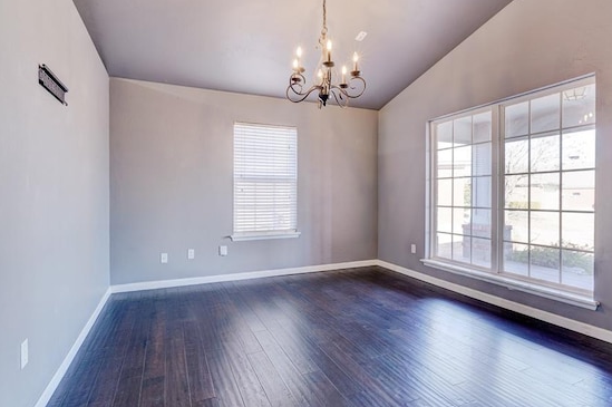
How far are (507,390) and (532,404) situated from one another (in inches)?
5.7

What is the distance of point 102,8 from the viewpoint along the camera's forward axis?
2815 millimetres

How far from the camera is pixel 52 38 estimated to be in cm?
210

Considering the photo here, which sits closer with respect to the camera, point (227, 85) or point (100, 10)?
point (100, 10)

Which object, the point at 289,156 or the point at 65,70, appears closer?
the point at 65,70

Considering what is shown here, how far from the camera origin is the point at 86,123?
292 cm

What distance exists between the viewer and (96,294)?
10.7 ft

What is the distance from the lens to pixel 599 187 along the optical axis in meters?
2.70

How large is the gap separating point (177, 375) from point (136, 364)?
0.38m

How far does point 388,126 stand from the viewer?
520 cm

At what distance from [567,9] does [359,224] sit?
355cm

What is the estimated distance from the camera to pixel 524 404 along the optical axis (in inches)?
75.0

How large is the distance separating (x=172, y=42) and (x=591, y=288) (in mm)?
4548

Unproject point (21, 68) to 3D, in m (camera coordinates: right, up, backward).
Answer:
(-1.42, 0.68, -1.66)

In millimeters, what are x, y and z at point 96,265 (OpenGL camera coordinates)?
(-2068, -615, -3298)

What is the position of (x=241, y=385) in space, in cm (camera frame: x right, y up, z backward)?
(-41, -115, -211)

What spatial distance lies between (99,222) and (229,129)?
1.92 meters

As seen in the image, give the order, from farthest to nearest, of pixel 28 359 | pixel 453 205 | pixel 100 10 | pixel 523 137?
pixel 453 205 → pixel 523 137 → pixel 100 10 → pixel 28 359

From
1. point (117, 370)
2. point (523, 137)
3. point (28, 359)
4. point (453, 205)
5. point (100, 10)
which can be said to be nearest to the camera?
point (28, 359)

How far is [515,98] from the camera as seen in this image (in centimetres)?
338

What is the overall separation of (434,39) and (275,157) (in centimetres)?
249

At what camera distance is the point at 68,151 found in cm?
241
